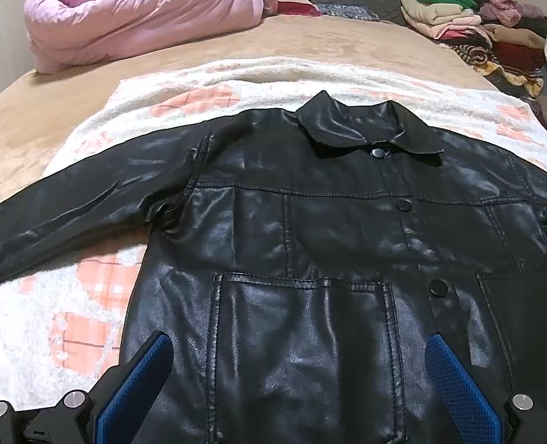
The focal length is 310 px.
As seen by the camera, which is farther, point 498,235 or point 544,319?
point 498,235

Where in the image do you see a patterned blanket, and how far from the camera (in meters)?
(61,323), 0.198 meters

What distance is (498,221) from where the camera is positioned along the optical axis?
0.29 metres

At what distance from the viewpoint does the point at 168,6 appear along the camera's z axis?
745 millimetres

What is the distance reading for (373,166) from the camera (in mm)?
350

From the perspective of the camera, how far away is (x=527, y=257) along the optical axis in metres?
0.25

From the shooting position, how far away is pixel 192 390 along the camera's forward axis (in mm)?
170

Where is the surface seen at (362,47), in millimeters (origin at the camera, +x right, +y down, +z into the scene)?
(277, -584, 870)

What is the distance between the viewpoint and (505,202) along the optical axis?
304mm

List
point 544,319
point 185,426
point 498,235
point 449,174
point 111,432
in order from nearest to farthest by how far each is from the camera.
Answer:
point 111,432 → point 185,426 → point 544,319 → point 498,235 → point 449,174

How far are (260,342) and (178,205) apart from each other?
0.481ft

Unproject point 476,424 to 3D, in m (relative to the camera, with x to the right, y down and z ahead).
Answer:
(0.056, 0.055, 0.057)

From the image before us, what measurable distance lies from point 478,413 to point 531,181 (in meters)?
0.43

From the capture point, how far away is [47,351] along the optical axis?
7.03 inches

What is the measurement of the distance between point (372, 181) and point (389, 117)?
167 millimetres

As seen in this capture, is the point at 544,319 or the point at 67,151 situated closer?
the point at 544,319

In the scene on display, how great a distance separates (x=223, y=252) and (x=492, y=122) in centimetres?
63.9

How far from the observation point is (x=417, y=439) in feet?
0.48
